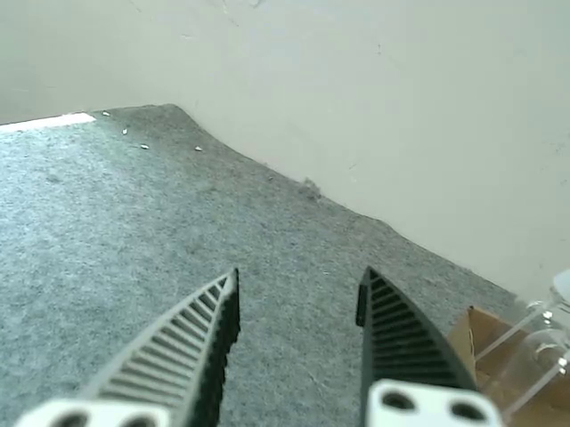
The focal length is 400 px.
Depth to the surface at 464,270, please. (in cm) Format: JSON
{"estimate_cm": 45.4}
depth from camera for the pale wall at 401,107
(in cm) Format: JSON
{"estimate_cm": 43.5}
Straight-line distance, the pale wall at 401,107 to the surface at 464,270 in cm? Format: JSON
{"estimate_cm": 19.6}
Say the depth of the surface at 52,185. (in cm) Format: JSON
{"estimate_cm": 36.8}
Quick one: depth of the surface at 206,103 in cm? Format: JSON
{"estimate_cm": 55.0}
